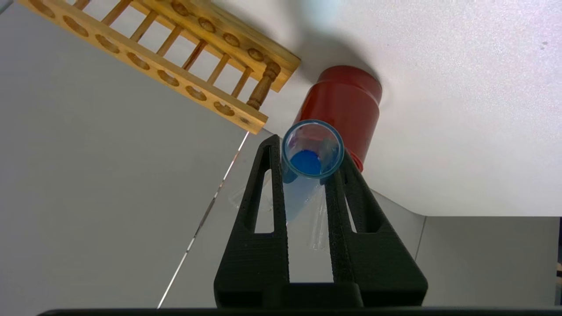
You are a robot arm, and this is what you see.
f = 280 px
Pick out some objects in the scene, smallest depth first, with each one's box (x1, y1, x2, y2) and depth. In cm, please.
1. red jar: [294, 66, 382, 171], 26.0 cm
2. wooden test tube rack: [19, 0, 300, 134], 31.2 cm

